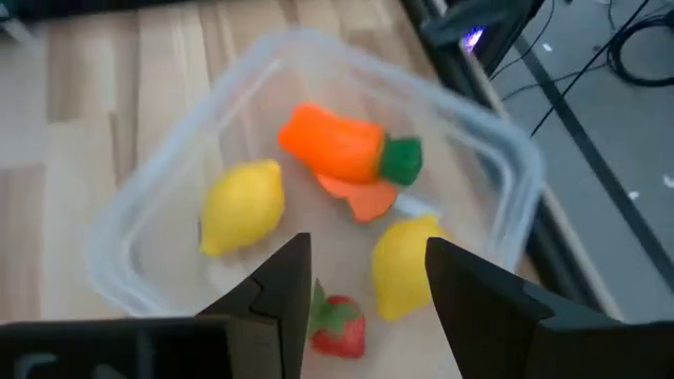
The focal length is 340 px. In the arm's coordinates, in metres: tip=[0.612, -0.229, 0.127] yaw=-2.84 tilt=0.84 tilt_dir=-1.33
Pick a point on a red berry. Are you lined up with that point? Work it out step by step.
Red berry: at (339, 323)
Where the gripper would land, going straight down: (343, 297)
Gap right in the image ≈ -0.002 m
Gap up in the image ≈ -0.014 m
Image right, in the arm's axes = (cos(yaw), sin(yaw)) = (cos(-2.84), sin(-2.84)) = (-0.955, -0.297)
Image up, in the arm's axes = (-sin(yaw), cos(yaw)) = (0.297, -0.955)
Move = gap right * image right + gap up * image up = -0.002 * (-0.955, -0.297) + (-0.014) * (0.297, -0.955) = (-0.002, 0.014) m
New position = tip + move = (0.612, -0.229) + (-0.002, 0.014) = (0.610, -0.215) m
Length of the move = sqrt((-0.002)^2 + 0.014^2) = 0.014 m
Lined up (within 0.02 m)? 0.014 < 0.02, so yes
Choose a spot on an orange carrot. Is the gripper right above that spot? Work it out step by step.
Orange carrot: at (339, 147)
Where the gripper would land, going straight down: (343, 297)
Gap right in the image ≈ -0.003 m
Gap up in the image ≈ 0.085 m
Image right, in the arm's axes = (cos(yaw), sin(yaw)) = (cos(-2.84), sin(-2.84)) = (-0.955, -0.297)
Image up, in the arm's axes = (-sin(yaw), cos(yaw)) = (0.297, -0.955)
Move = gap right * image right + gap up * image up = -0.003 * (-0.955, -0.297) + 0.085 * (0.297, -0.955) = (0.028, -0.080) m
New position = tip + move = (0.612, -0.229) + (0.028, -0.080) = (0.640, -0.309) m
Length of the move = sqrt(0.028^2 + (-0.080)^2) = 0.085 m
Lined up (within 0.02 m)? 0.085 >= 0.02, so no
